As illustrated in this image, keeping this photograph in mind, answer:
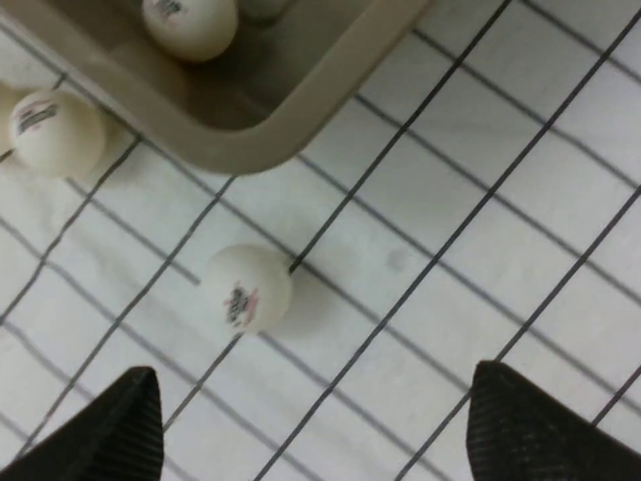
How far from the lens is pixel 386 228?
28.1cm

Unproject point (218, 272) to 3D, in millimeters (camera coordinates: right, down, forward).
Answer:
(-45, 14, 266)

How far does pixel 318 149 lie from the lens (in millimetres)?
284

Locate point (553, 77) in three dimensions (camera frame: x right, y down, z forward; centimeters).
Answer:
(10.4, -7.2, 27.7)

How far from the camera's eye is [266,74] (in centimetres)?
28.2

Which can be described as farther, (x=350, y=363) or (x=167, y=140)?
(x=350, y=363)

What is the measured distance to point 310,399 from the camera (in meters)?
0.282

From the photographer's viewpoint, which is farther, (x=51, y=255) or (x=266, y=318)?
(x=51, y=255)

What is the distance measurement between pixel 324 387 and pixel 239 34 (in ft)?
0.556

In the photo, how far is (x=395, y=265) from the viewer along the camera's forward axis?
11.05 inches

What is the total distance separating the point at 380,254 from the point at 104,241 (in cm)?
13.3

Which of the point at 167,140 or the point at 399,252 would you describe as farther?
the point at 399,252

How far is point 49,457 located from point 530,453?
69 mm

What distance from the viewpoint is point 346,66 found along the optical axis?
0.190 metres

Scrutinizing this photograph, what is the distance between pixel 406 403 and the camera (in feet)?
0.915

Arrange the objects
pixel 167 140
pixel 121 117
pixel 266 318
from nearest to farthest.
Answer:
pixel 167 140
pixel 266 318
pixel 121 117

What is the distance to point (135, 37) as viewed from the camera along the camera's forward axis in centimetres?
26.1

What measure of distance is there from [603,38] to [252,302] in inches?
7.63

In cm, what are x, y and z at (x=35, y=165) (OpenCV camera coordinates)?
(-12.6, -3.3, 26.5)

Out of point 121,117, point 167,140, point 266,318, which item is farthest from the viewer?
point 121,117

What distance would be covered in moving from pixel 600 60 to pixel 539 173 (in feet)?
0.184

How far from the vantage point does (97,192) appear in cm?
29.0

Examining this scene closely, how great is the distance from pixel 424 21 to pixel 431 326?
13.9cm
